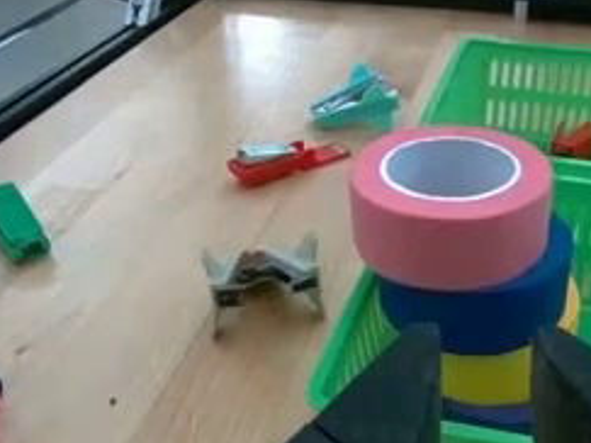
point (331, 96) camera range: 19.9 inches
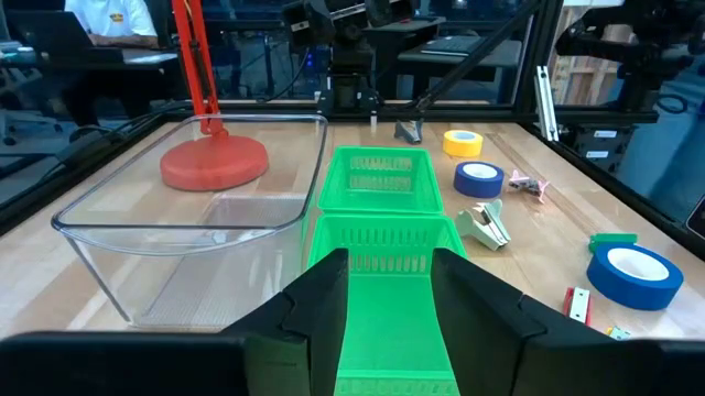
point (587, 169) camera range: 21.5 inches
